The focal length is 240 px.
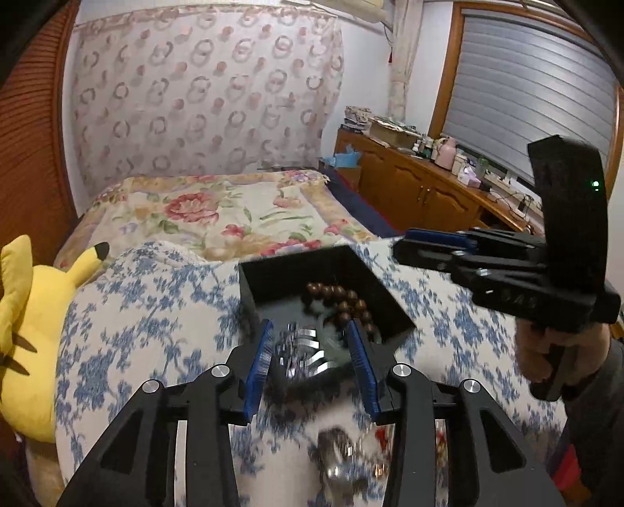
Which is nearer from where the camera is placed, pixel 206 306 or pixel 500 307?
pixel 500 307

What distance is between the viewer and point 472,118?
50.10 inches

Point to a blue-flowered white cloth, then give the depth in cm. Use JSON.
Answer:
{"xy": [156, 312], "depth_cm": 22.2}

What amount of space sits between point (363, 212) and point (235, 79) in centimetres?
146.9

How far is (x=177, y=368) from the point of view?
184mm

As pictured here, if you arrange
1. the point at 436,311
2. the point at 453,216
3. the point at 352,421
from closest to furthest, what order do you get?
1. the point at 352,421
2. the point at 436,311
3. the point at 453,216

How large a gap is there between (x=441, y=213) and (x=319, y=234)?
2.920ft

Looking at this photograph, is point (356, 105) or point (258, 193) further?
point (356, 105)

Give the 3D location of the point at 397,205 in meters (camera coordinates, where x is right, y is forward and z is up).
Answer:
(0.620, 1.609, 0.431)

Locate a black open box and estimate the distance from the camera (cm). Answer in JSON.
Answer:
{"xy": [296, 269], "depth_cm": 25.8}

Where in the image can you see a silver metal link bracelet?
(304, 347)

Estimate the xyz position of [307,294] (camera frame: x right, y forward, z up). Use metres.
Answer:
(-0.004, 0.281, -0.034)

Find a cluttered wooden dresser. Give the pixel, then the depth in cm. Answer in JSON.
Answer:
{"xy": [421, 183], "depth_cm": 139.9}

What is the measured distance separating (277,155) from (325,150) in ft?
1.558

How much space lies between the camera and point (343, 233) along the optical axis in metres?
0.934

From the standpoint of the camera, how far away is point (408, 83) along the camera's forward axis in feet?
5.146

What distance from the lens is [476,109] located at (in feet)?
3.958

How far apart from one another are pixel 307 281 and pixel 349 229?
0.720m

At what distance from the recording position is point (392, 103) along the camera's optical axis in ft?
5.561

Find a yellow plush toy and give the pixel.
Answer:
[27, 332]

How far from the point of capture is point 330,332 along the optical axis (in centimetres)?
23.4

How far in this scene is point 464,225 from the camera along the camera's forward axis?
1.179 meters

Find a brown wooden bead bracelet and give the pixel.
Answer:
[347, 304]
